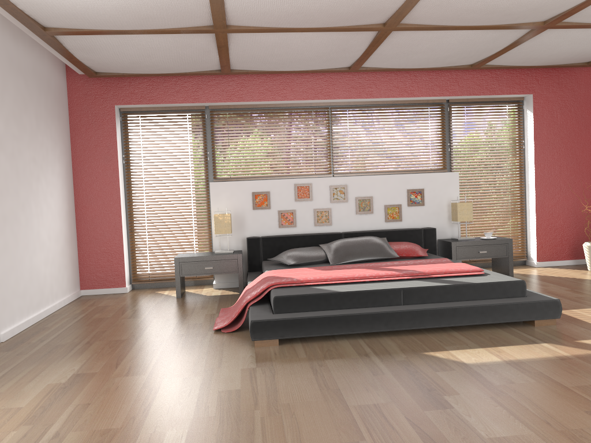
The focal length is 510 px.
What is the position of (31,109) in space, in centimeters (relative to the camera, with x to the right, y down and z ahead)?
(-239, -101, 463)

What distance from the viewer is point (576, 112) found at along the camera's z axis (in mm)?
6242

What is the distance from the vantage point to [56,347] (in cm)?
363

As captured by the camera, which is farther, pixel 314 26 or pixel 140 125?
pixel 140 125

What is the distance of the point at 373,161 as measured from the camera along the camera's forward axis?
20.4ft

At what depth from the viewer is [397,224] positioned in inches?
235

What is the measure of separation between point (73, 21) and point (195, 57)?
125 cm

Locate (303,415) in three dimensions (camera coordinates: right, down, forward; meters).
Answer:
(0.04, 0.88, 2.31)

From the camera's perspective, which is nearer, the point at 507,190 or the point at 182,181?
the point at 182,181

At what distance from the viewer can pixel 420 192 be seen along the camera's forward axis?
235 inches

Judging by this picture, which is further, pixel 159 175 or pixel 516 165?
pixel 516 165

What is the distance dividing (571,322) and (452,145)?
3.09 metres

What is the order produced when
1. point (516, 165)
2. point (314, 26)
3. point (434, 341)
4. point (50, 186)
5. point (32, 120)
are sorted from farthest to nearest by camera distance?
point (516, 165), point (50, 186), point (32, 120), point (314, 26), point (434, 341)

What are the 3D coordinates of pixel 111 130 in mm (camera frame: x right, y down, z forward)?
(-2051, -1018, 5694)

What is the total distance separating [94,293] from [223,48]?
10.1 feet

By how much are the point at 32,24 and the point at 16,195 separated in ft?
4.49

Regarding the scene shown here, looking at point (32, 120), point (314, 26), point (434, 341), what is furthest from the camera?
point (32, 120)

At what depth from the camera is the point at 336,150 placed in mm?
6203

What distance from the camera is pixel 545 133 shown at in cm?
621

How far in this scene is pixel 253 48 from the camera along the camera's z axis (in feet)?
15.2

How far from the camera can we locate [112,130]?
5694 mm

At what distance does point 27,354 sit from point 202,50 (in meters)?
2.89

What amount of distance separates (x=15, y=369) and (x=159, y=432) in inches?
59.1
